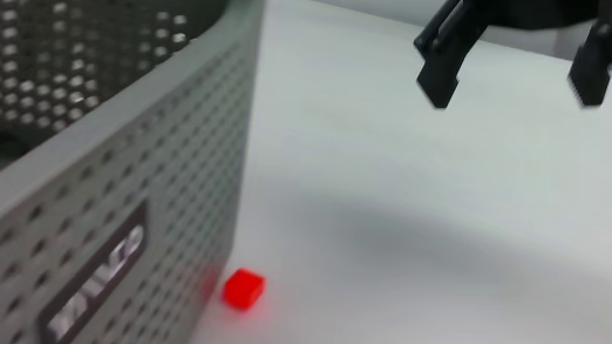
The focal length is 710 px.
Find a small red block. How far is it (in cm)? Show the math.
Location: (243, 289)
Endpoints: (227, 281), (258, 297)
Size in pixels = sqrt((258 - 227)**2 + (297 - 281)**2) = 35 px
Physical size ~ 1.8 cm
Distance = focal length * physical size / size in pixels = 710 * 1.8 / 35 = 36.5 cm
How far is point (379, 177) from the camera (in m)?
0.497
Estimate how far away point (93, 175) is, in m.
0.197
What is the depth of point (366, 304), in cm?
37.7
